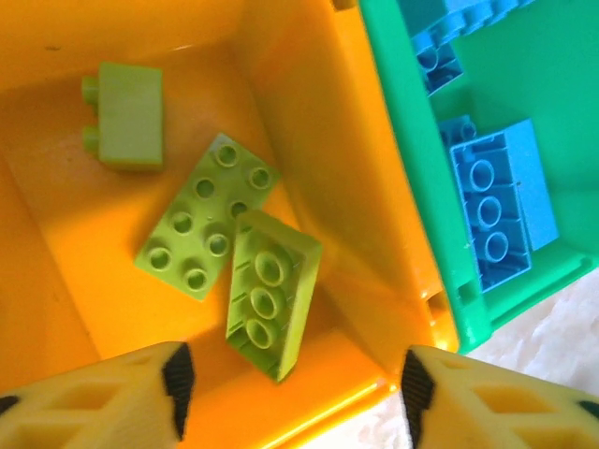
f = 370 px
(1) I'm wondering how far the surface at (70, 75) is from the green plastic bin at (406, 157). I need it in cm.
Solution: 12.6 cm.
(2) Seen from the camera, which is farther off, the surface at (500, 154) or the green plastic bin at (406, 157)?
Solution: The surface at (500, 154).
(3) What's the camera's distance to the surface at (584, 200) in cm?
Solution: 17.8 cm.
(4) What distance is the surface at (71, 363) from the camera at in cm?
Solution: 12.1 cm.
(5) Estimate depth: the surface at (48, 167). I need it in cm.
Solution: 13.7 cm.
